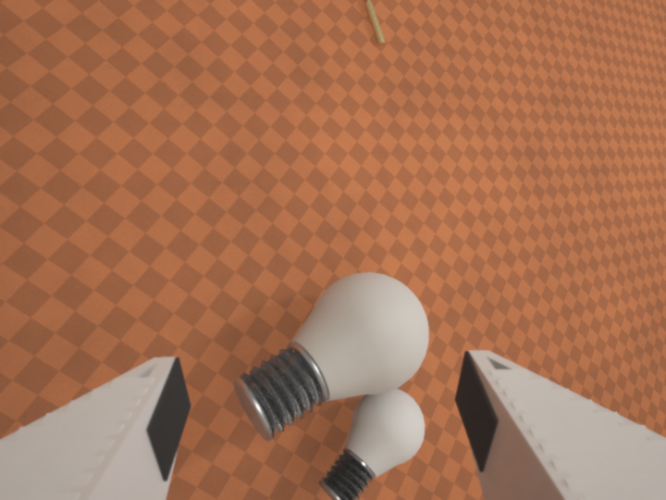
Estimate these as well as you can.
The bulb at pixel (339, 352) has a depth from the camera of 15.1 centimeters.
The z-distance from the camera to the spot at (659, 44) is 38.8 centimeters.
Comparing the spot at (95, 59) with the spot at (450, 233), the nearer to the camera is the spot at (95, 59).
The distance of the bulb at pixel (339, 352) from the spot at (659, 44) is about 44.4 centimeters.
